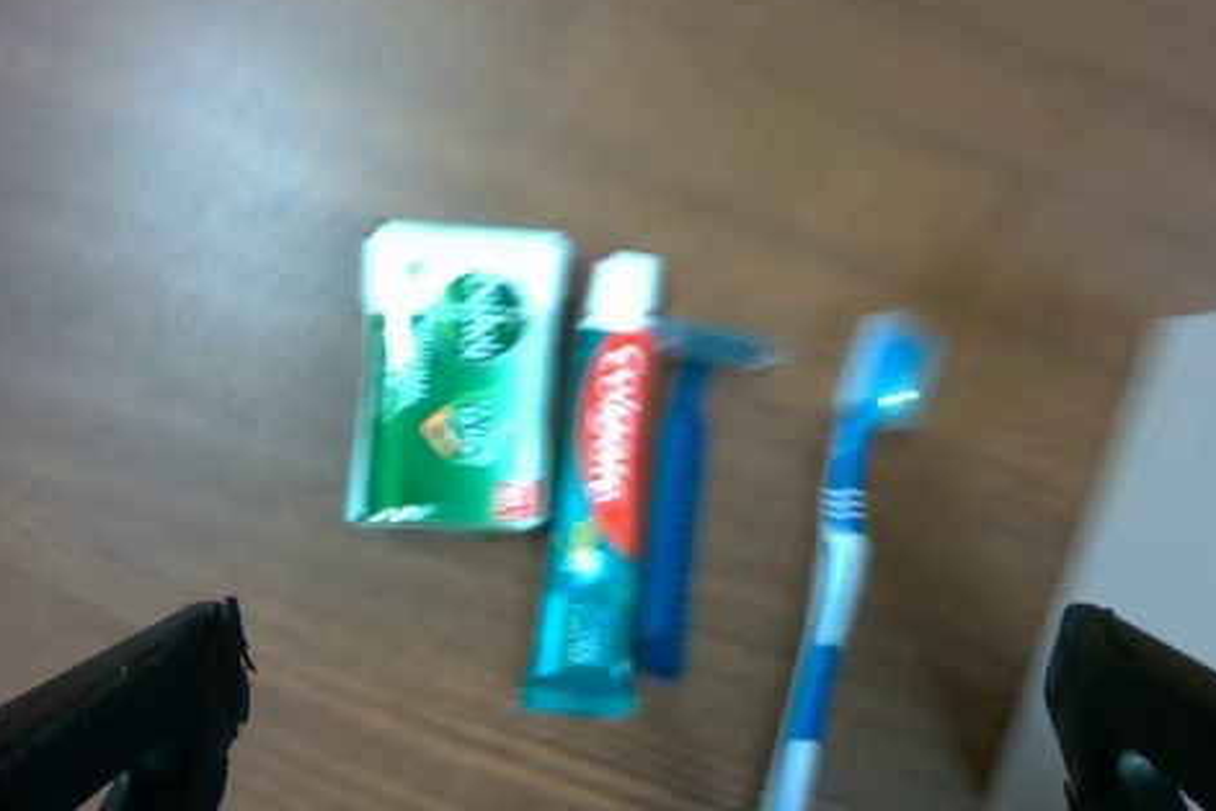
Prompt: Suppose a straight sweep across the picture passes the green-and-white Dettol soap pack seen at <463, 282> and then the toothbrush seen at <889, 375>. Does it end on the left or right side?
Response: Right.

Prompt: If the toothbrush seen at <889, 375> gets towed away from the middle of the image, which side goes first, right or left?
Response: Right.

